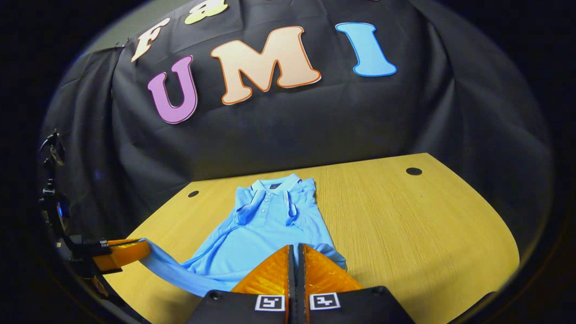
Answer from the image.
Q: Could you estimate how far the spot at <242, 85> is from the camera, in centimetres? Digits only.
A: 54.1
Q: In this photo, does the spot at <306, 212> lie less than 32 centimetres from the point the shot was taken from? Reply YES or NO.
A: NO.
Q: Is the spot at <273, 170> less than 30 centimetres from the camera? Reply YES or NO.
A: NO.
Q: I want to know how far the spot at <348, 293> is from the camera. In centimetres, please. Digits only.
A: 5.5
Q: Along the viewing direction, how far away is the spot at <224, 97>, in centimetres? Digits only.
A: 56.3
Q: How far into the scene is the spot at <254, 297>, counting from the camera, in centimetres? Digits only.
A: 5.7
